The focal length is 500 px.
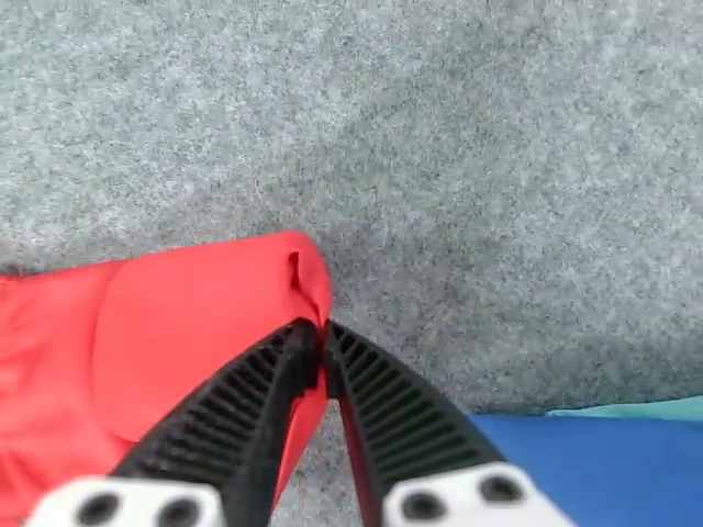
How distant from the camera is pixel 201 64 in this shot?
21.0 cm

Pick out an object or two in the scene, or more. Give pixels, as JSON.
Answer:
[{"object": "blue cloth", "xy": [593, 450]}, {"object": "T-shirt", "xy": [166, 328]}]

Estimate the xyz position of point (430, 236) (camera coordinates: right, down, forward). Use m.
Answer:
(0.035, -0.009, 0.207)

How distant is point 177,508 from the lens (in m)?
0.075

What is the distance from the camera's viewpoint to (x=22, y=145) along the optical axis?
8.55 inches

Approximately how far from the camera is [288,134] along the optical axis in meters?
0.208

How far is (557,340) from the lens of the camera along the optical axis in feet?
0.677

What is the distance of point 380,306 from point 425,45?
0.109 meters

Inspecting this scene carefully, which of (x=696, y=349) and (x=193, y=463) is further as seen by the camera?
(x=696, y=349)

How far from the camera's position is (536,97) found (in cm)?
20.2

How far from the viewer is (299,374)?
125 mm

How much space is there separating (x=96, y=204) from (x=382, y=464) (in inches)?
7.15

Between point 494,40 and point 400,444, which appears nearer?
point 400,444

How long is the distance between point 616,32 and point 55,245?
24.8 cm

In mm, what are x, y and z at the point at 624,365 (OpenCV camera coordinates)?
(114, 44, 206)

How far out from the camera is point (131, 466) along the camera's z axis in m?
0.084

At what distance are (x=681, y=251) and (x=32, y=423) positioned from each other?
0.854ft

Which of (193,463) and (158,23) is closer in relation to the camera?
(193,463)
